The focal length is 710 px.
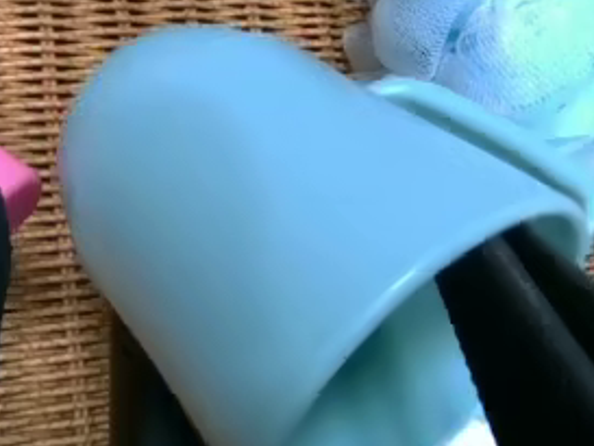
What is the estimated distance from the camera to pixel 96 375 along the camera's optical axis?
226mm

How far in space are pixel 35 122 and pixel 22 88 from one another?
0.013m

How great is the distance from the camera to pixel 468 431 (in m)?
0.257

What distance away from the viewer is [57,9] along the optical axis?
0.248 meters

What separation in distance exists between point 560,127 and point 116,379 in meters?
0.155

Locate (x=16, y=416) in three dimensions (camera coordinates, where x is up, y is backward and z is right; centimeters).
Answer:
(-6.2, -21.0, -8.8)

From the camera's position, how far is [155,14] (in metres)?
0.268

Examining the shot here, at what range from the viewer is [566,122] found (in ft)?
0.761

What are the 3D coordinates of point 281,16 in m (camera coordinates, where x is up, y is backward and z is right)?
(0.086, -0.297, -0.007)

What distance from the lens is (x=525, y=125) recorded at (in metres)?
0.230

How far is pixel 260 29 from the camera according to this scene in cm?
29.1

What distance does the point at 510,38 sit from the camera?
22.0cm

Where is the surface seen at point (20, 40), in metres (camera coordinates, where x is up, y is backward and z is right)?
(0.066, -0.240, -0.099)

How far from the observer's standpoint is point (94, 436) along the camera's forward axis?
22.1 cm
